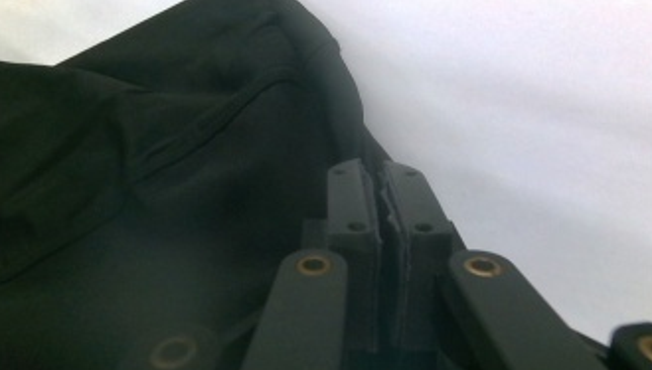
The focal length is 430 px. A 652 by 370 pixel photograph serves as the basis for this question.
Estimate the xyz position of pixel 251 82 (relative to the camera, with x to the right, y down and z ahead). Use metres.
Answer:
(-0.032, -0.044, 0.182)

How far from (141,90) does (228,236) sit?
8.7cm

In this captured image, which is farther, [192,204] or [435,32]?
[435,32]

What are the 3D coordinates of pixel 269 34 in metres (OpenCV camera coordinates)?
(-0.026, -0.069, 0.195)

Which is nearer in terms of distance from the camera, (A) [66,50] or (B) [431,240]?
(B) [431,240]

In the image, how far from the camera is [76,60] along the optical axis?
0.729ft

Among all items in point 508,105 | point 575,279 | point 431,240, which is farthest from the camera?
point 508,105

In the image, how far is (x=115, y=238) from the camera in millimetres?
165

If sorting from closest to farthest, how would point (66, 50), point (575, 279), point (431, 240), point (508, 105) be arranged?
1. point (431, 240)
2. point (575, 279)
3. point (508, 105)
4. point (66, 50)

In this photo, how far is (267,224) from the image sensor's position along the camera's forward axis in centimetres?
15.6

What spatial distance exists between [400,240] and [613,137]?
0.129 m

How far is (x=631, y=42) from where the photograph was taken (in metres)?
0.182

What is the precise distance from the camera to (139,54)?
206mm

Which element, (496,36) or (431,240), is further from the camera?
(496,36)

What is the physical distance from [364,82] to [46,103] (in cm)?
14.9

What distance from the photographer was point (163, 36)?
210 mm

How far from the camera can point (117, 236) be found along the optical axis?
0.543 ft

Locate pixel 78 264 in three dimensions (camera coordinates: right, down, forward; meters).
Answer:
(-0.093, 0.029, 0.162)

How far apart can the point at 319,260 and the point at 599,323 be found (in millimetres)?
109

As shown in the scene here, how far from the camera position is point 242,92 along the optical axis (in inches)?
7.09

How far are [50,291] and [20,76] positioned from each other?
0.119 meters

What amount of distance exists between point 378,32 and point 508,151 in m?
0.091

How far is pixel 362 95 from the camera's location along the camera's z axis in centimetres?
19.7
